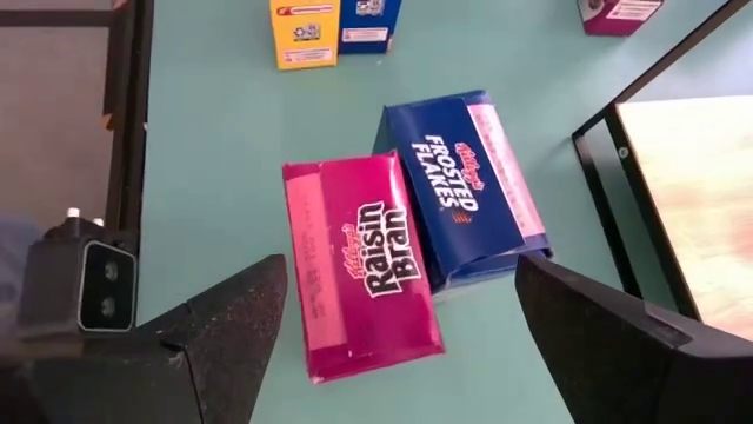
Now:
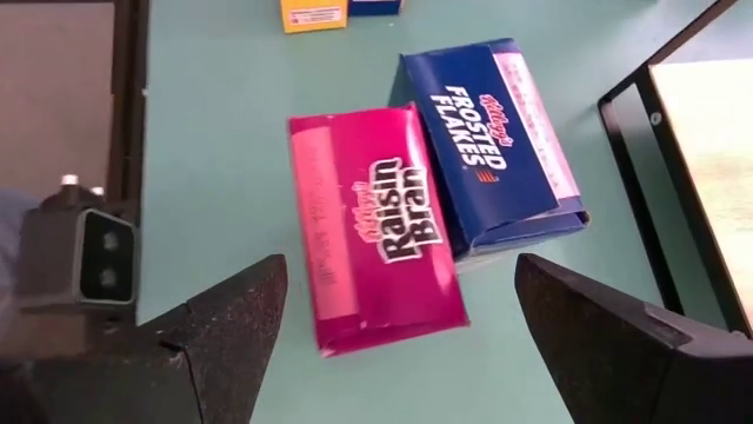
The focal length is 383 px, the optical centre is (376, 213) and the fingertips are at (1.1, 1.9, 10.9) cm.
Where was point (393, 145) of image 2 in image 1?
[378, 190]
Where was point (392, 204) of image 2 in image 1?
[376, 244]
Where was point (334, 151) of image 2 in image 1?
[324, 195]
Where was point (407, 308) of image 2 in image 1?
[389, 338]
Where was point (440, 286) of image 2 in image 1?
[419, 318]
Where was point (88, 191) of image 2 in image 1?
[90, 223]
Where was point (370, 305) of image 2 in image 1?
[356, 336]
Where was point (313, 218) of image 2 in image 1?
[306, 257]
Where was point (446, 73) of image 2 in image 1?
[425, 123]
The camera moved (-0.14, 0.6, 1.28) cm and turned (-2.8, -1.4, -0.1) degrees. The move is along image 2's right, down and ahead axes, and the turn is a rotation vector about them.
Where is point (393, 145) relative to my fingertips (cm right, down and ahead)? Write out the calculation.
Match in image 1: (378, 190)
Lens distortion: small
Corrected for the turn = (378, 190) rotated by (2.8, 1.4, 0.1) degrees = (387, 171)
Parallax in y = 171 - 145 = 26 px
Pixels from centre = 171 - 213 = -42 px
Depth = (focal length × move down - pixels from centre × move ahead) / parallax = (383 × 0.6 - (-42) × 1.28) / 26 = (229.8 - (-53.76)) / 26 = 283.56 / 26 = 10.9 cm
Right of the camera = (x - centre x) × depth / focal length = (393 - 376) × 10.9 / 383 = 0.5 cm
Down from the camera = (y - centre y) × depth / focal length = (145 - 213) × 10.9 / 383 = -1.9 cm
From the fingertips = (right, down, depth) - fingertips = (0.5, -1.9, 10.9) - (1.1, 1.9, 10.9) = (-0.6, -3.8, 0.0) cm
Between the fingers? no
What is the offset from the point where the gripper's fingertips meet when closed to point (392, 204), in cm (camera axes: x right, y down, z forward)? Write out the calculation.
Match in image 1: (376, 244)
Lens distortion: small
Corrected for the turn = (376, 244) rotated by (2.8, 1.4, 0.1) degrees = (385, 225)
Parallax in y = 225 - 204 = 21 px
Pixels from centre = 225 - 213 = 12 px
Depth = (focal length × move down - pixels from centre × move ahead) / parallax = (383 × 0.6 - 12 × 1.28) / 21 = (229.8 - 15.36) / 21 = 214.44 / 21 = 10.2 cm
Right of the camera = (x - centre x) × depth / focal length = (392 - 376) × 10.2 / 383 = 0.4 cm
Down from the camera = (y - centre y) × depth / focal length = (204 - 213) × 10.2 / 383 = -0.2 cm
From the fingertips = (right, down, depth) - fingertips = (0.4, -0.2, 10.2) - (1.1, 1.9, 10.9) = (-0.7, -2.1, -0.7) cm
Between the fingers? no
